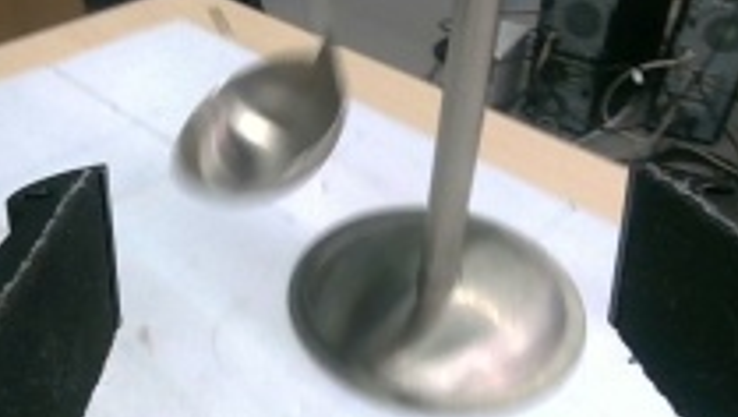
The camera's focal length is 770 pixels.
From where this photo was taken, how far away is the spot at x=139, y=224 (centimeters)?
43.6 cm
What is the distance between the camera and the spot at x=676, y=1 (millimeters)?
1887 mm
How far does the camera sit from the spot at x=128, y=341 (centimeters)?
36.5 cm
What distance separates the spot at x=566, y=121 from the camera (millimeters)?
1862 mm
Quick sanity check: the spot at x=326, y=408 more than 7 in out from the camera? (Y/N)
Y
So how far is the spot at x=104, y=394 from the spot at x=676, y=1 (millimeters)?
1853 mm
